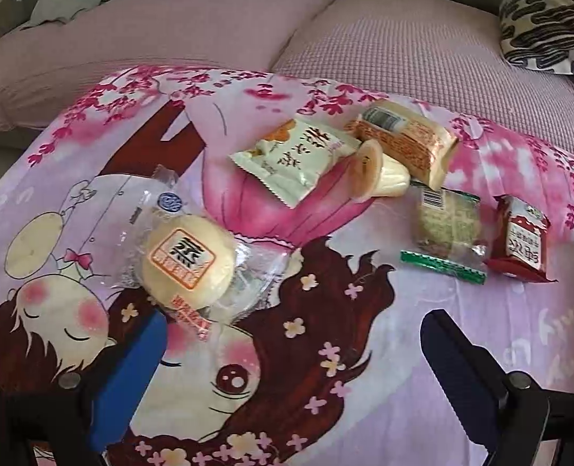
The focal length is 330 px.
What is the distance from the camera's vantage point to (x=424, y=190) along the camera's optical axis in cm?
22.5

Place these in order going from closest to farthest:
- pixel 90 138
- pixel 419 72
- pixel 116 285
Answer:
pixel 116 285, pixel 90 138, pixel 419 72

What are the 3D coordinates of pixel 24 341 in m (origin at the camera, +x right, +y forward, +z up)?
(-0.193, 0.171, -0.082)

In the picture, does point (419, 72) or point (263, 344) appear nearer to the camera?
point (263, 344)

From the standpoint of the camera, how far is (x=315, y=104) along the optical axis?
0.306 m

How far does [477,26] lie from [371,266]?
564 millimetres

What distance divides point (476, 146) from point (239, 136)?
22.7cm

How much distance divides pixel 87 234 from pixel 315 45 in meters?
0.383

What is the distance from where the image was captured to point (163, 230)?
0.171m

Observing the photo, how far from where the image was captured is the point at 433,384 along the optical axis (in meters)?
0.164

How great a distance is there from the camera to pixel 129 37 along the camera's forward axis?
480 mm

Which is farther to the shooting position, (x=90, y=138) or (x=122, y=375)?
(x=90, y=138)

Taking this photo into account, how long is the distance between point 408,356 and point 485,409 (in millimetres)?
117

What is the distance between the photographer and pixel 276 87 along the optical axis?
0.329 metres

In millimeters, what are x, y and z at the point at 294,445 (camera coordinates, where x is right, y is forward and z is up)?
(4, 151, -117)

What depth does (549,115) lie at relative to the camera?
12.21 inches

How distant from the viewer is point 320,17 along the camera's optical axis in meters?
0.509

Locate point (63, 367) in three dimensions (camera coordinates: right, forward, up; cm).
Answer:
(-15.1, 16.8, -9.2)

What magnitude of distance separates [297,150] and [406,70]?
0.231 meters

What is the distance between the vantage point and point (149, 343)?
0.097 m

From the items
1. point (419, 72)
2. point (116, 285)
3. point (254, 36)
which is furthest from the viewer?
point (254, 36)

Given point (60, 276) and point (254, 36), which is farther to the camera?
point (254, 36)

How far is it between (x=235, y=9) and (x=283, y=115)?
40.7 centimetres
